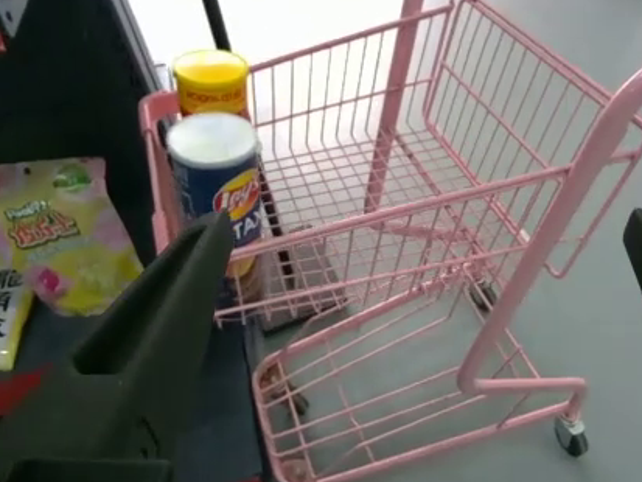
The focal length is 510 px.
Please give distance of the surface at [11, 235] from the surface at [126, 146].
About 231 mm apart.
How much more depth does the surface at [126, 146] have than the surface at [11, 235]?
Around 176 mm deeper.
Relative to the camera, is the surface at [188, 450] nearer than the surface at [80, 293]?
nope
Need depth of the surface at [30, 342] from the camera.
Depth: 687 mm.
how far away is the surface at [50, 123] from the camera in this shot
766 mm from the camera.
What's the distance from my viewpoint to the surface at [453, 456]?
Around 1007 mm.
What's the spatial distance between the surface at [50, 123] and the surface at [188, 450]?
I get 603 mm.
